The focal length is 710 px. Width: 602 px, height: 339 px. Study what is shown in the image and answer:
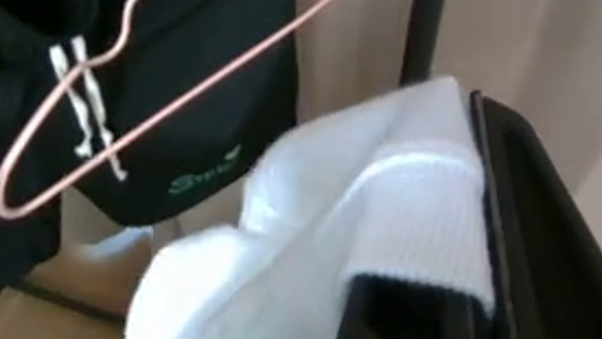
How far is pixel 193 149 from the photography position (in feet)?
2.479

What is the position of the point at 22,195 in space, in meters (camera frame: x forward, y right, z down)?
(0.725, -0.259, 0.024)

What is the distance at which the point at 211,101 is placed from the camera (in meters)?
0.729

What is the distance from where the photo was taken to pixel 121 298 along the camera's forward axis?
1481 millimetres

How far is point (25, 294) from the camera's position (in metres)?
1.489

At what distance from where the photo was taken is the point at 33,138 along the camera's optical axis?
64.6cm

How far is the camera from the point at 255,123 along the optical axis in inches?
30.82

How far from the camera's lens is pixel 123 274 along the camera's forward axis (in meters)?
1.513

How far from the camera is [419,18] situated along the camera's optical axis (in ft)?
1.415

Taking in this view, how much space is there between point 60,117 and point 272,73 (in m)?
0.220

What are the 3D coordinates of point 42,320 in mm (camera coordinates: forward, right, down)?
(1460, -485, 289)

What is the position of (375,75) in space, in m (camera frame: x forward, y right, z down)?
(0.901, 0.097, -0.120)

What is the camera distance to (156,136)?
0.716 meters
